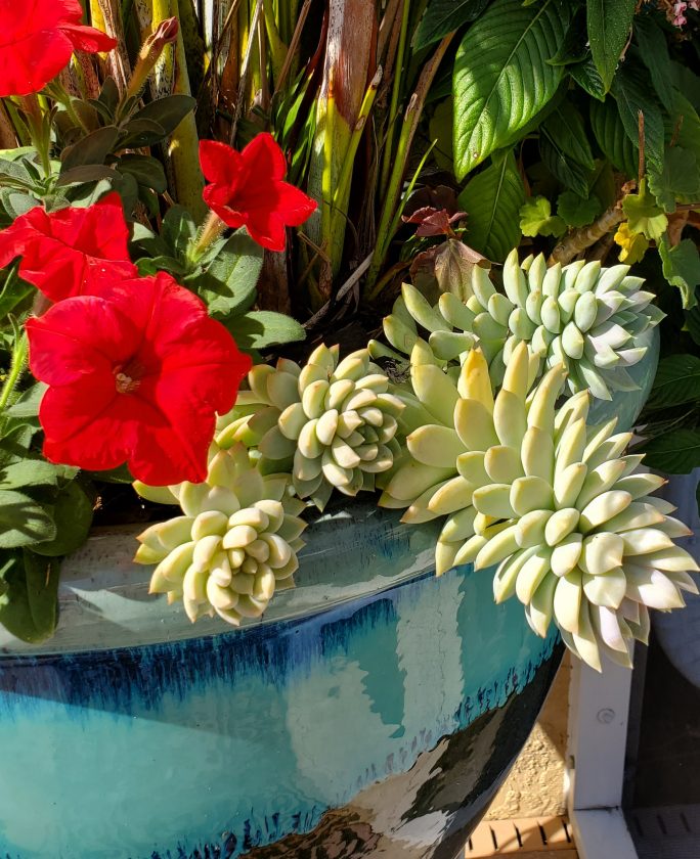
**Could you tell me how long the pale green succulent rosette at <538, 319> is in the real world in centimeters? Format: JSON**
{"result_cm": 11.6}

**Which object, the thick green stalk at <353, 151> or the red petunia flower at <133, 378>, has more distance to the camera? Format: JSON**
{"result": "thick green stalk"}

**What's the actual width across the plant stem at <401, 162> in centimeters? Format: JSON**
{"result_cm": 0.5}

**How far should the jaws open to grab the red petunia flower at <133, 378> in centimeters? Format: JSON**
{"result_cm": 7.5}

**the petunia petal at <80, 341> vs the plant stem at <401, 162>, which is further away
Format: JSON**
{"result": "plant stem"}

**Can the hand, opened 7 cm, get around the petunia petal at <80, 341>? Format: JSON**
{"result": true}

